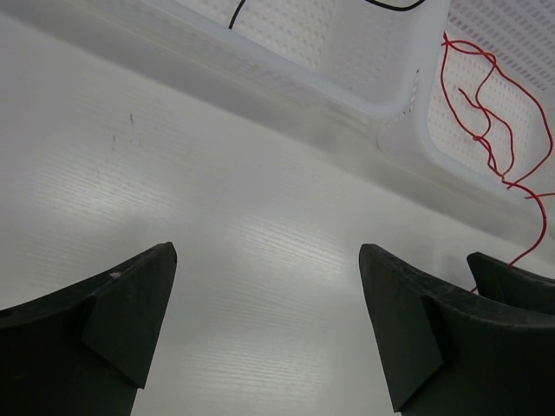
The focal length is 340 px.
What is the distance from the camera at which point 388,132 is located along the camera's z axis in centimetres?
33.8

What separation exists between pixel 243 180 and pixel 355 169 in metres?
0.13

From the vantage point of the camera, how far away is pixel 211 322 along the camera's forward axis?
31.0 cm

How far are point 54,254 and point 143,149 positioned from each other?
0.11 m

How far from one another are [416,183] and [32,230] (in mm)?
393

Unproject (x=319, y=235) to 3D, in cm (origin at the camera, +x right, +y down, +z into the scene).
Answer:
(4.2, 2.4, 35.9)

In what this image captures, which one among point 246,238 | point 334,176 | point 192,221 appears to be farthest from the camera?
point 334,176

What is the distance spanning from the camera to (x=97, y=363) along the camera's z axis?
0.291ft

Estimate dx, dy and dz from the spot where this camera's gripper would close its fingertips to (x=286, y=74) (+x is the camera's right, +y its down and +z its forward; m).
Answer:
(0.010, -0.113, 0.085)

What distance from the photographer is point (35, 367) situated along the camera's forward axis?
0.218 feet

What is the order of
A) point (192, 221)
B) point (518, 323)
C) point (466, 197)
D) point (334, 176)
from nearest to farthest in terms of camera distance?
point (518, 323) < point (192, 221) < point (334, 176) < point (466, 197)

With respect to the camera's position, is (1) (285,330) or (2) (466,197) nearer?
(1) (285,330)

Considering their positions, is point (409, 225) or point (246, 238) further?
point (409, 225)

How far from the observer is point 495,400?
0.06 metres

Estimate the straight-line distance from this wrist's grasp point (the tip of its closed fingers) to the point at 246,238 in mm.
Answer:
179

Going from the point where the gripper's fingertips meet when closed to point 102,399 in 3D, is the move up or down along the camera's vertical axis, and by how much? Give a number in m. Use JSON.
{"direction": "down", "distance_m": 0.034}

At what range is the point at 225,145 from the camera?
32.1 centimetres

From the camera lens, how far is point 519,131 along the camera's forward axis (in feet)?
1.62

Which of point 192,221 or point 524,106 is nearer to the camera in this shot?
point 192,221

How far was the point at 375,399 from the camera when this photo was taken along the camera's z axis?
380mm

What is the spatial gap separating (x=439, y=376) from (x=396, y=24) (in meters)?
0.31

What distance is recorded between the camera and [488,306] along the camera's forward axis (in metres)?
0.08

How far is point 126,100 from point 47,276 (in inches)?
6.14

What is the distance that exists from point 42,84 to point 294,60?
226 millimetres

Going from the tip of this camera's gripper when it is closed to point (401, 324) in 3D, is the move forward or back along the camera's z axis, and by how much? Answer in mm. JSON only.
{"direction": "back", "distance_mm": 47}

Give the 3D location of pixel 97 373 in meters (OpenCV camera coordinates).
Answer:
(-0.048, 0.042, 0.089)

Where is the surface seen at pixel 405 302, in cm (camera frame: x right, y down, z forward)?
(3.7, 2.6, 9.9)
